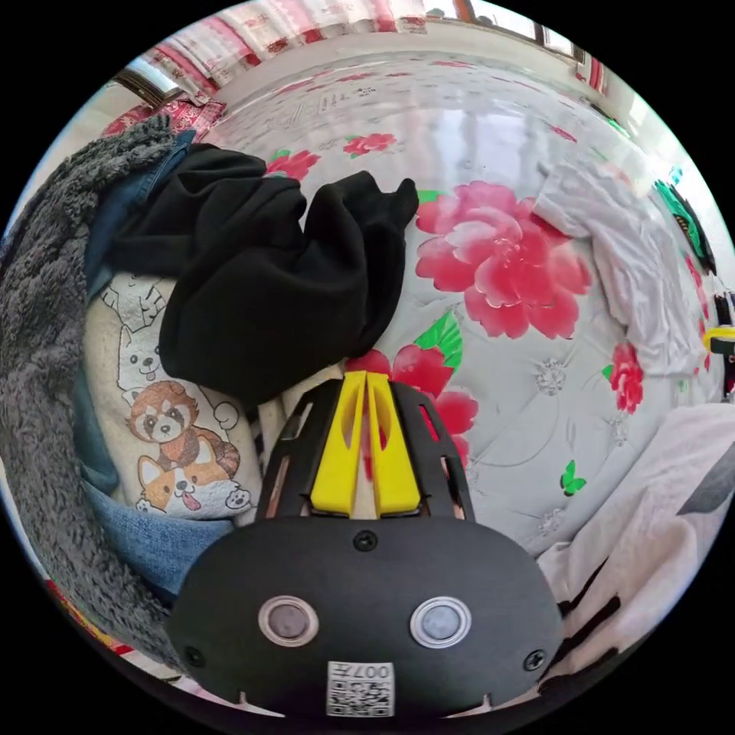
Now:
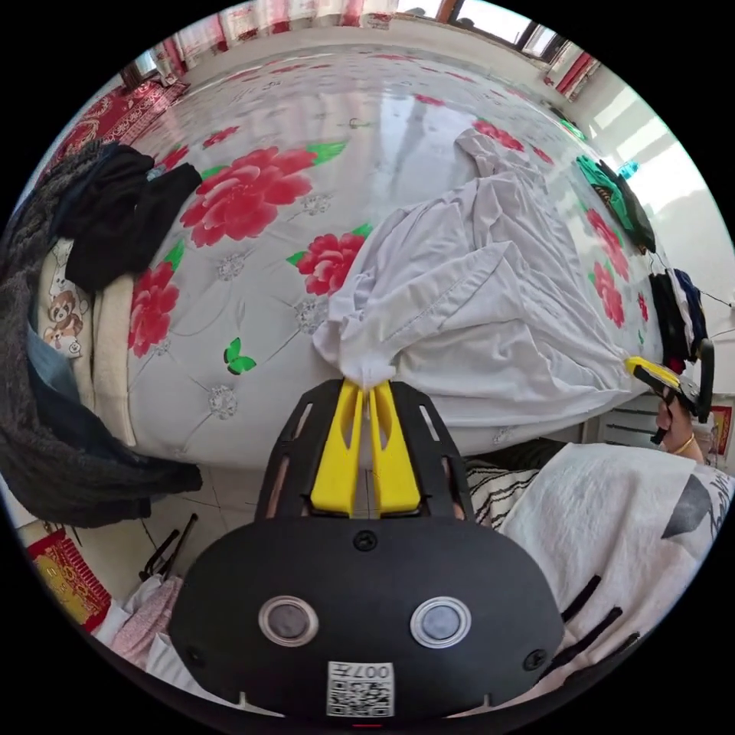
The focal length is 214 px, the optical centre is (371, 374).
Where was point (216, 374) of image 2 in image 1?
[549, 500]
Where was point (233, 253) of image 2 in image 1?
[550, 357]
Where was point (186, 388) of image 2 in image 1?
[507, 522]
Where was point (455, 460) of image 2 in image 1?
on the gripper
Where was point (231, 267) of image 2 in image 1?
[553, 377]
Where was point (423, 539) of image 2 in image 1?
on the gripper
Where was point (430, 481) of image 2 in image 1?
on the gripper
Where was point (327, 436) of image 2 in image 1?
on the gripper
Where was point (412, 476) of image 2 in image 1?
on the gripper
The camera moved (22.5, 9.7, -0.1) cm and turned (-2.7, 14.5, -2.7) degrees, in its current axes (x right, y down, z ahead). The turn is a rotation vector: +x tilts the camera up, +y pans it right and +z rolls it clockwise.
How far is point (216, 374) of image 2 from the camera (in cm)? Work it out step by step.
Match in image 1: (549, 500)
Lens distortion: too large to triangulate
Estimated depth ≈ 14.8 cm
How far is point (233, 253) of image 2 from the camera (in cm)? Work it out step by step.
Match in image 1: (550, 357)
Lens distortion: too large to triangulate
Estimated depth ≈ 15.6 cm
